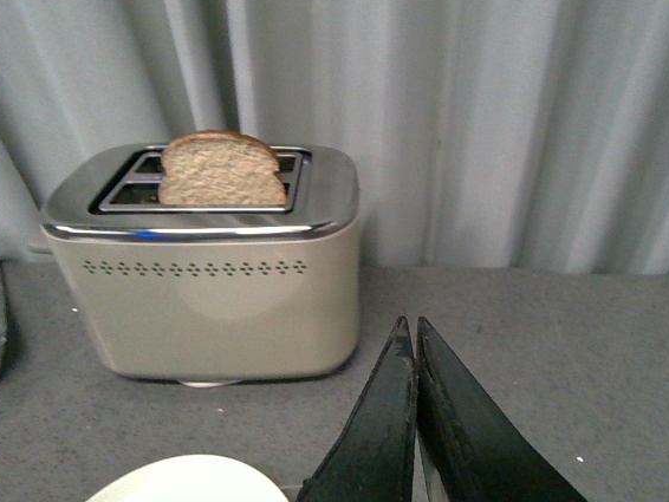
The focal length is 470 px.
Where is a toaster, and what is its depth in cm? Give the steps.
Pixel: (193, 295)
Endpoints: (58, 264), (357, 264)
Size in the image = 357 - 58 = 299 px
True size ≈ 23.4 cm
Distance = focal length * true size / size in the image = 470 * 23.4 / 299 = 36.8 cm
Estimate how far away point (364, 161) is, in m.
0.55
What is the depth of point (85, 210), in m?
0.36
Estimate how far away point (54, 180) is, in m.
0.57
